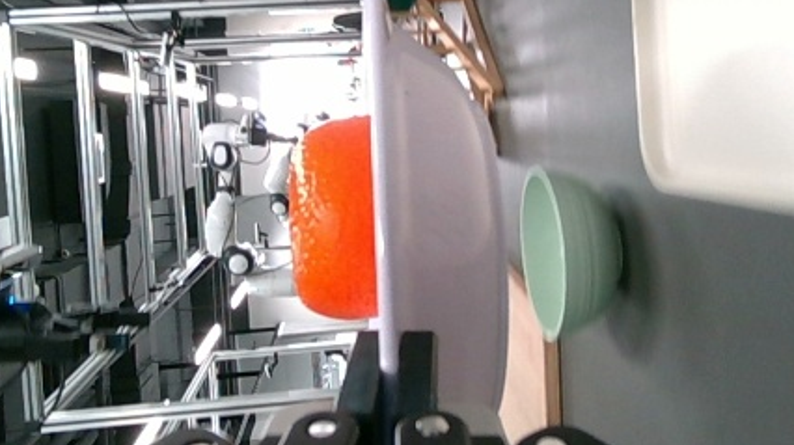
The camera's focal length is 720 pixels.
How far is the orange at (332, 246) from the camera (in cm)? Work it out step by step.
Actual size ≈ 5.9 cm
Endpoints: (327, 121), (336, 316)
Size in pixels = √((336 - 327)² + (316 - 121)²) = 195 px
Depth = focal length · actual size / size in pixels = 720 · 5.9 / 195 = 21.8 cm
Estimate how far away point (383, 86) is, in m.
0.164
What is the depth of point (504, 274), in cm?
17.9
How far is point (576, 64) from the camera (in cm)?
63.2
